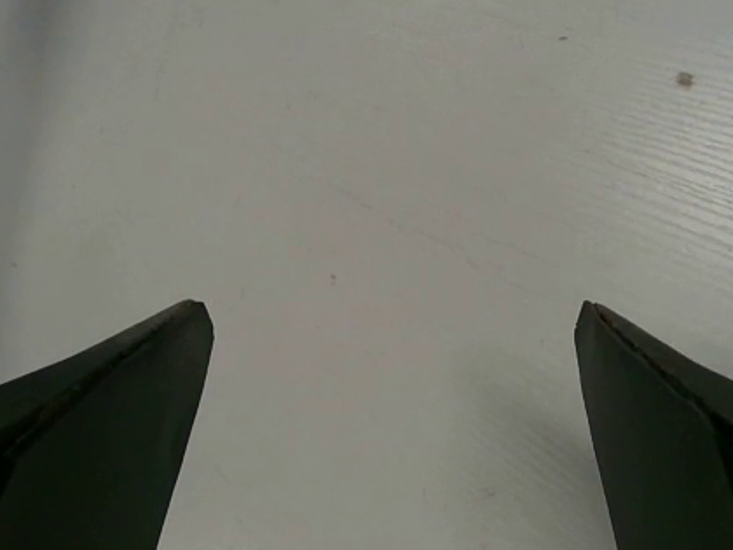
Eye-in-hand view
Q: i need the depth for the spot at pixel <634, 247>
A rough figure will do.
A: That's 25 cm.
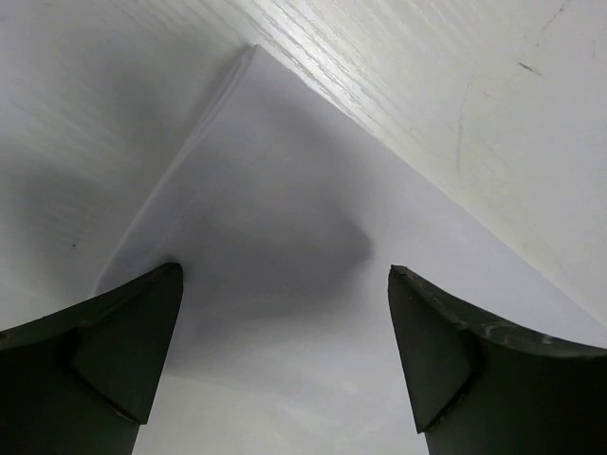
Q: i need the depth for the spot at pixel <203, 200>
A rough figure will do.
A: That's 14 cm.
